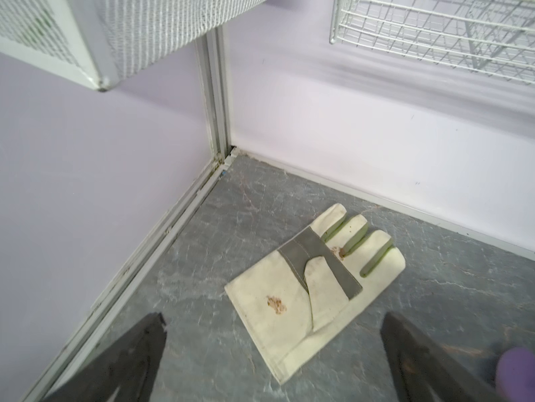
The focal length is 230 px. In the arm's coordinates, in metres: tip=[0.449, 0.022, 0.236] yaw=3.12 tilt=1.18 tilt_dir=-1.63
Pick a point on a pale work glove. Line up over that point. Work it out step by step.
Pale work glove: pixel (309, 288)
Spot straight below the gripper: (252, 377)
Error right in the image ≈ 0.077 m
Error up in the image ≈ 0.094 m
Image right, in the arm's axes = (cos(yaw), sin(yaw)) = (cos(3.12), sin(3.12)) = (-1.000, 0.022)
Image up, in the arm's axes = (-sin(yaw), cos(yaw)) = (-0.022, -1.000)
Move = error right · image right + error up · image up = 0.077 · (-1.000, 0.022) + 0.094 · (-0.022, -1.000) = (-0.079, -0.092) m
New position = tip + move = (0.449, 0.022) + (-0.079, -0.092) = (0.370, -0.070) m
Length of the move = √((-0.079)² + (-0.092)²) = 0.121 m
Lined up already (within 0.02 m)? 0.121 ≥ 0.02, so no
